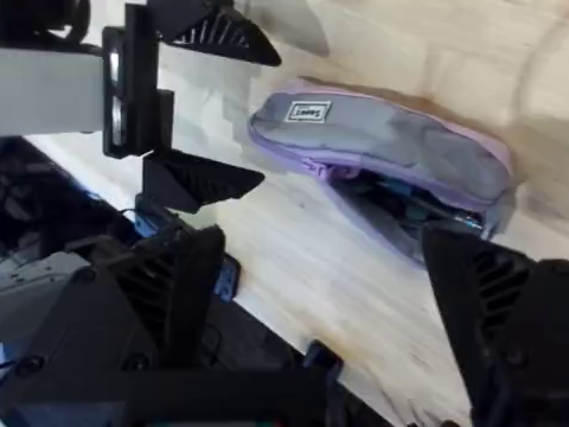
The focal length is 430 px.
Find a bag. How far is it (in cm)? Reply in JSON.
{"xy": [414, 172], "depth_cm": 27.9}
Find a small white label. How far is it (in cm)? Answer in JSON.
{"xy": [308, 112], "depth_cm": 35.4}
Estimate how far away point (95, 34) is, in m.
0.56
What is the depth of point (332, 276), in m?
0.48
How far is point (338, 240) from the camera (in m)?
0.46
